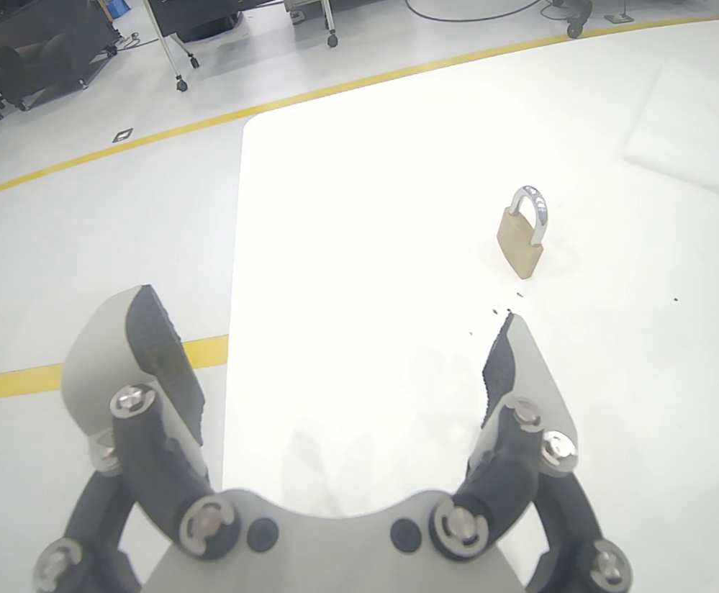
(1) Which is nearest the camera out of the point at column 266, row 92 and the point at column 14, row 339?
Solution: the point at column 14, row 339
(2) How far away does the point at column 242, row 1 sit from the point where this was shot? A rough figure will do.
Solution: approximately 2.1 m
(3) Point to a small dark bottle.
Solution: I don't see a small dark bottle.
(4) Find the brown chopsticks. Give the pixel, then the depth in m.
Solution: I can't spot any brown chopsticks.
